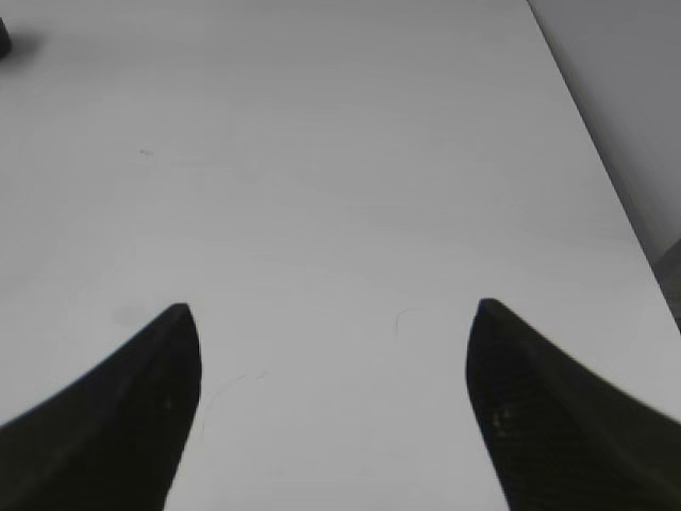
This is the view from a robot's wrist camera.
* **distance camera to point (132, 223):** 0.40 meters
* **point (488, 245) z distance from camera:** 0.41 meters
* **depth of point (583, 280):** 0.40 meters
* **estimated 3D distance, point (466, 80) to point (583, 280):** 0.24 meters
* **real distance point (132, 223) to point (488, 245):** 0.28 meters
